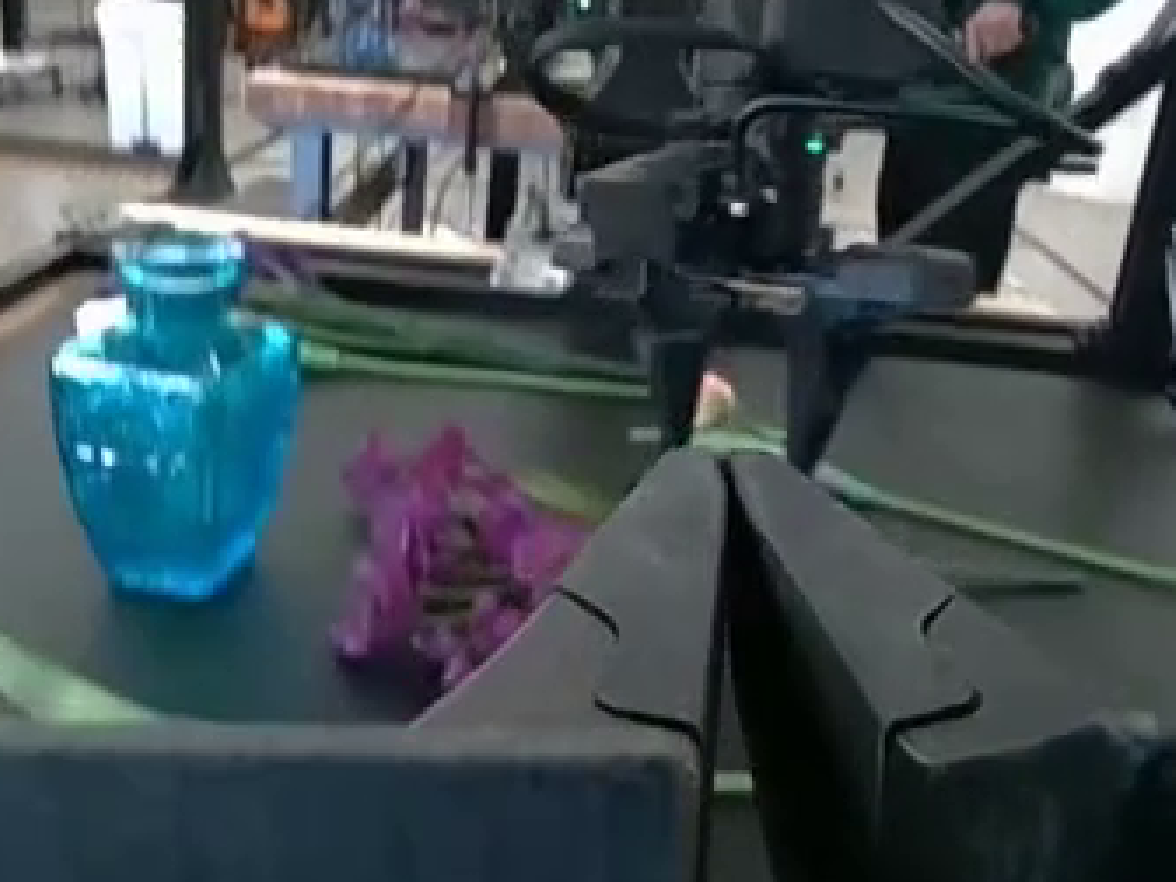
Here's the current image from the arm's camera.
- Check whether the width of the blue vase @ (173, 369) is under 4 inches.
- Yes.
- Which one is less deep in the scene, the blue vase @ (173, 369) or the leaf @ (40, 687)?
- The leaf.
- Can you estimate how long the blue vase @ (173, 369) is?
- Around 5.3 inches.
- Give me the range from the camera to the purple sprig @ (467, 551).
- Around 17.1 inches.
